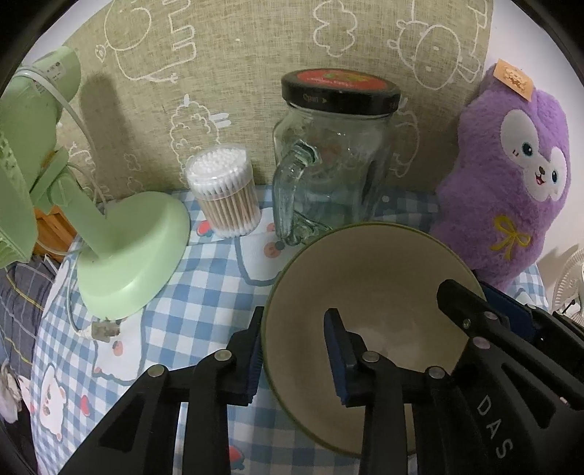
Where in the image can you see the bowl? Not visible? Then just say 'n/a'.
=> (372, 278)
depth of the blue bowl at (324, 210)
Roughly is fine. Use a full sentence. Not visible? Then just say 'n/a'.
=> n/a
